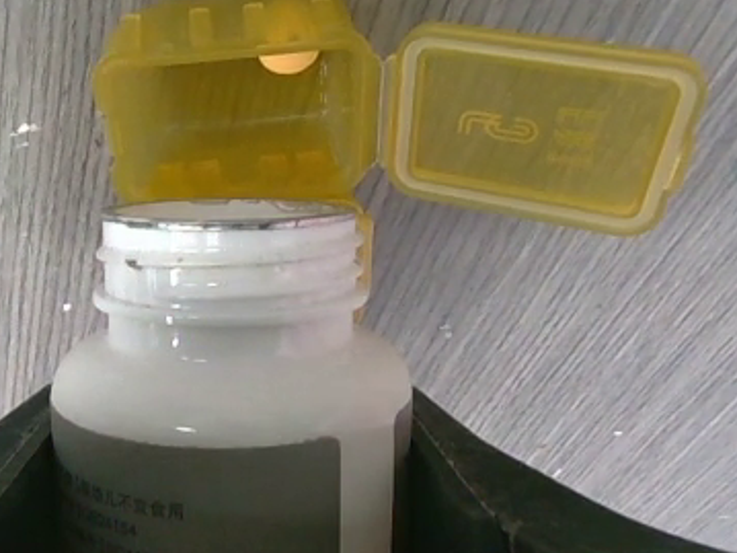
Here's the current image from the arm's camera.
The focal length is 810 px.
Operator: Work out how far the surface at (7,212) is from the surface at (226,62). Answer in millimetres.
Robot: 58
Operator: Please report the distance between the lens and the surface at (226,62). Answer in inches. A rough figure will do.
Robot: 5
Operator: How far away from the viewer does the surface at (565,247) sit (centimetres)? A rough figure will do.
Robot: 18
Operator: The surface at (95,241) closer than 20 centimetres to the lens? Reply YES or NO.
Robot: YES
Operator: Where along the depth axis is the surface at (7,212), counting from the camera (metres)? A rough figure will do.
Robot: 0.15
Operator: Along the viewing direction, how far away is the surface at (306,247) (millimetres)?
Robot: 97
